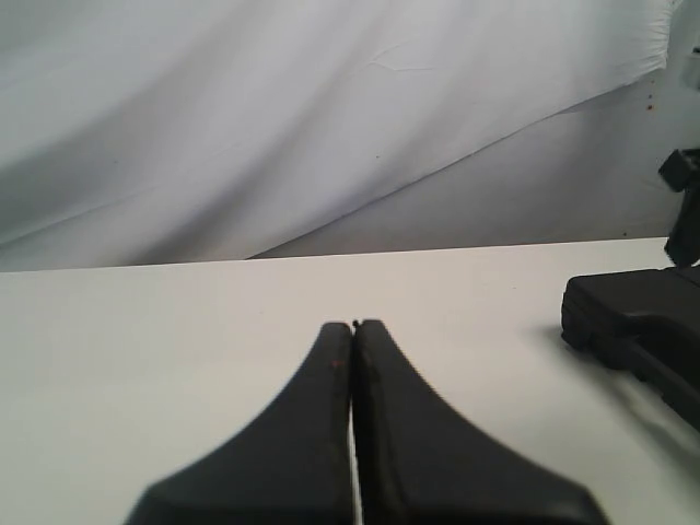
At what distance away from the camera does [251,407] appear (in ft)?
1.457

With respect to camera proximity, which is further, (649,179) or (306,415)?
(649,179)

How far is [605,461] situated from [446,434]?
14.86 inches

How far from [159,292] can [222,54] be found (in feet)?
1.279

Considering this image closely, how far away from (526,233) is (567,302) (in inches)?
21.15

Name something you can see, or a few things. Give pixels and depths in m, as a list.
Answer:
- pale cloth backdrop [273, 109]: 0.863 m

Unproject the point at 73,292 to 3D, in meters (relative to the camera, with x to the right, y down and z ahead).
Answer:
(-0.320, 0.063, 0.633)

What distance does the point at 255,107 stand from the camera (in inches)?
33.65

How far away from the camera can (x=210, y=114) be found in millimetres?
838

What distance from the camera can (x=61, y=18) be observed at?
0.744 metres

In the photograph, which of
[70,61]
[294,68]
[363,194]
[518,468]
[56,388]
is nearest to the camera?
[518,468]

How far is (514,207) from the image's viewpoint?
3.313ft

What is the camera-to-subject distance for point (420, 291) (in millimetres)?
615

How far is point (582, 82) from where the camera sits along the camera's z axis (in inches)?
36.43

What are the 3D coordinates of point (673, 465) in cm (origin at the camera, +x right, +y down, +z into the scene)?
(22.6, 15.8, 37.7)

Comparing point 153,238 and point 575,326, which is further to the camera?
point 153,238

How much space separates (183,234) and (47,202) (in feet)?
0.659

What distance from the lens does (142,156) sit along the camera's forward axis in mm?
829
